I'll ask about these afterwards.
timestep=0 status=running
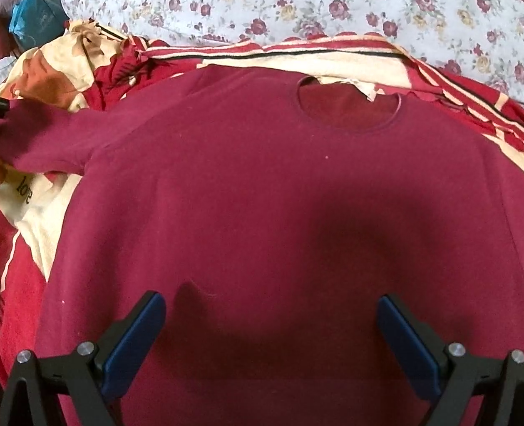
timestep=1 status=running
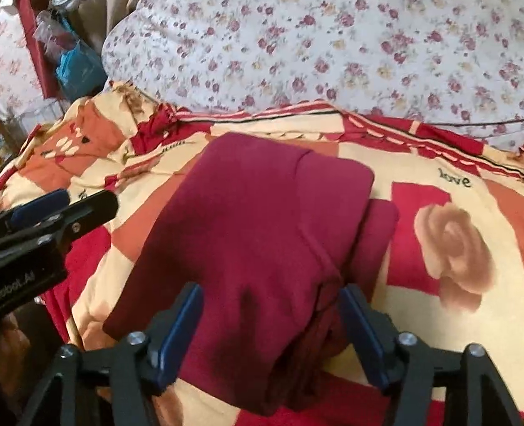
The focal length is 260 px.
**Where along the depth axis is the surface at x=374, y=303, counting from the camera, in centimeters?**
It's roughly 18.7 centimeters from the lens.

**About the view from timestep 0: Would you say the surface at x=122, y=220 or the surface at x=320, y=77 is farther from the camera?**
The surface at x=320, y=77 is deeper.

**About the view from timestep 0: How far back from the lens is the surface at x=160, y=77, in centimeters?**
Somewhere near 32.5 centimeters.

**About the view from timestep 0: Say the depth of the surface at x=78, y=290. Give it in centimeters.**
Roughly 11.9 centimeters from the viewpoint.

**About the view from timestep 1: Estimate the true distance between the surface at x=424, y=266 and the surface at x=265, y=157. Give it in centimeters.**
The distance is about 18.9 centimeters.

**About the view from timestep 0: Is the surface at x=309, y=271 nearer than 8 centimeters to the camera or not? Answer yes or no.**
no

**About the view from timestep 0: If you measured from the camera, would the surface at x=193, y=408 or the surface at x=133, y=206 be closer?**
The surface at x=193, y=408, by the look of it.

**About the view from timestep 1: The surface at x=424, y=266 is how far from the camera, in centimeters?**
19.6 centimeters from the camera.

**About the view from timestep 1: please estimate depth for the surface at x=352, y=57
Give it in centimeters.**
39.2 centimeters or so.

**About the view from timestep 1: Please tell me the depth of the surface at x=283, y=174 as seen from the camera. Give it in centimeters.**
About 23.1 centimeters from the camera.

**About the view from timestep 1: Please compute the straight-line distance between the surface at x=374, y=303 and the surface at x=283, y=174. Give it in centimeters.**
Roughly 13.9 centimeters in a straight line.

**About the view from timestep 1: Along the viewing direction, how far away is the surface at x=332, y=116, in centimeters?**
About 43.6 centimeters from the camera.

